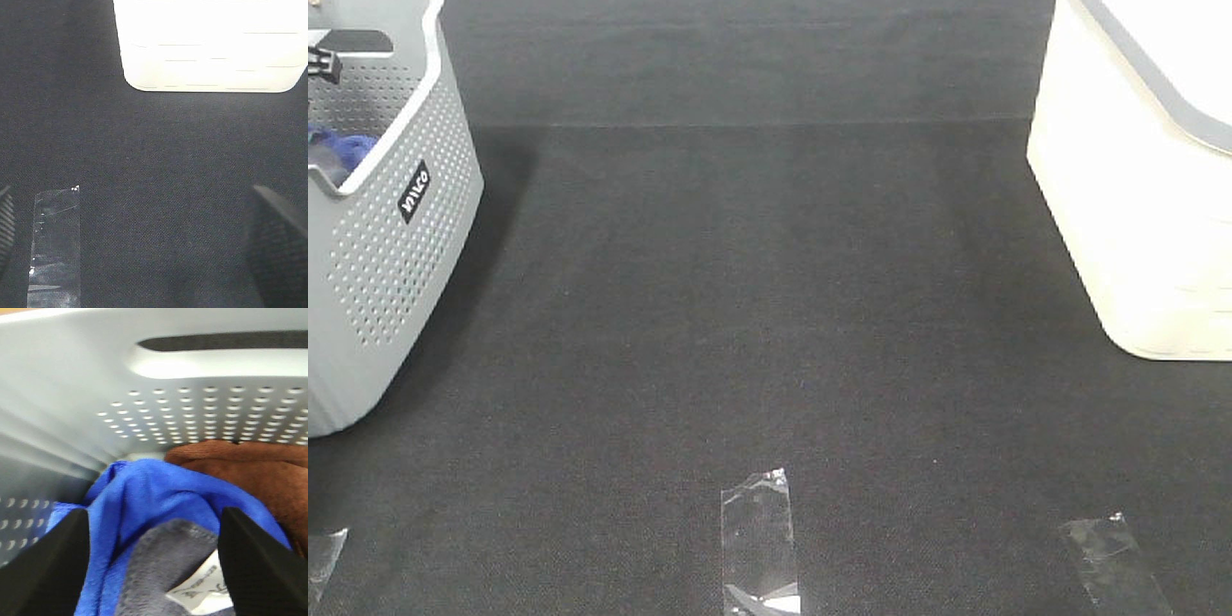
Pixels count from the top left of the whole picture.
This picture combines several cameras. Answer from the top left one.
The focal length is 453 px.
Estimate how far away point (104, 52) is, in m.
0.45
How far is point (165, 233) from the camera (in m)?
0.32
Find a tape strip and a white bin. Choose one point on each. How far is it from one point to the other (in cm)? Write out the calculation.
Tape strip: at (55, 242), depth ≈ 31.6 cm
White bin: at (218, 24), depth ≈ 32.4 cm
Difference in the image plane ≈ 19.0 cm
Depth difference = 32.4 - 31.6 = 0.8 cm
Straight-line distance = √(difference in the image plane² + depth difference²) = √(19.0² + 0.8²) = 19.0 cm
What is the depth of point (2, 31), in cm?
46.9
